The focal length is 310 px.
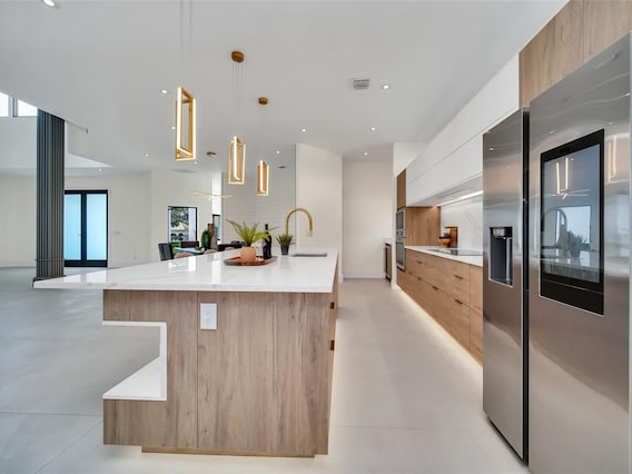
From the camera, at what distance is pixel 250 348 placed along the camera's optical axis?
1.49 m

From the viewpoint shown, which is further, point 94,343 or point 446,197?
point 446,197

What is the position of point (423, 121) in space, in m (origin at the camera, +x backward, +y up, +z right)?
(-5.13, 1.95, 1.83)

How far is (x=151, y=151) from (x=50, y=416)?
269 inches

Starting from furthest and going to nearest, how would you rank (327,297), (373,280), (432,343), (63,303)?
(373,280), (63,303), (432,343), (327,297)

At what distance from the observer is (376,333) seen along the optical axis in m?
3.41

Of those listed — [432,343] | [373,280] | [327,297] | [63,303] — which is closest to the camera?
[327,297]

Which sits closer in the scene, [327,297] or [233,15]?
[327,297]

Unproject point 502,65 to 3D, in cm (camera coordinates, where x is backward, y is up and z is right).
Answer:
(-336, 193, 210)

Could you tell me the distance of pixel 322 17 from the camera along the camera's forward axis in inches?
106

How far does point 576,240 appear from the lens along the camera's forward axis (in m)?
1.13

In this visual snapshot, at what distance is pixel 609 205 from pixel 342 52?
9.72 feet

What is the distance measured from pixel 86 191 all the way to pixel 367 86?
34.2 ft

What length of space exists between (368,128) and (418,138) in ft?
3.97

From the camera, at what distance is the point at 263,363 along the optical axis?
148 centimetres

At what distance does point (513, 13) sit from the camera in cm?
256

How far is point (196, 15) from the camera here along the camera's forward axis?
8.80 ft

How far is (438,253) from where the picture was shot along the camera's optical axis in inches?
140

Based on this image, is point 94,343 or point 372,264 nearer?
point 94,343

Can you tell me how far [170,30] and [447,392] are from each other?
3.87m

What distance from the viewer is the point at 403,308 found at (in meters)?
4.50

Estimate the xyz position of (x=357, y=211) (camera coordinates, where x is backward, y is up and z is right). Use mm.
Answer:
(-7726, 630, 1076)

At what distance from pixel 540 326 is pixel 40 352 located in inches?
156
